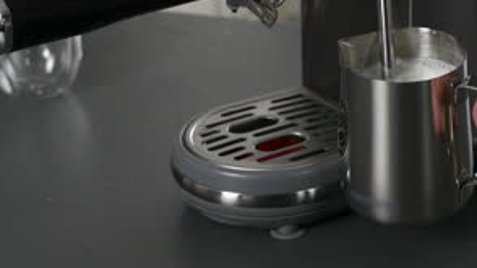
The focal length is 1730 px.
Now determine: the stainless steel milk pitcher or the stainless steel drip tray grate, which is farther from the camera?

stainless steel drip tray grate

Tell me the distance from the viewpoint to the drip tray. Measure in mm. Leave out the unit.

997

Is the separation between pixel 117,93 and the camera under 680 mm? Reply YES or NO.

NO

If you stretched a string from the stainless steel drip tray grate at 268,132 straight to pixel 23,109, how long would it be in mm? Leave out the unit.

190

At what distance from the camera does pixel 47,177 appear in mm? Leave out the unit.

1040

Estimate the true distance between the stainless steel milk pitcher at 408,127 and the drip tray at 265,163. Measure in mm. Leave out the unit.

125

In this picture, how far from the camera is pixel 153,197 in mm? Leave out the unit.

1022

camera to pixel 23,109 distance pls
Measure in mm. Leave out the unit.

1132

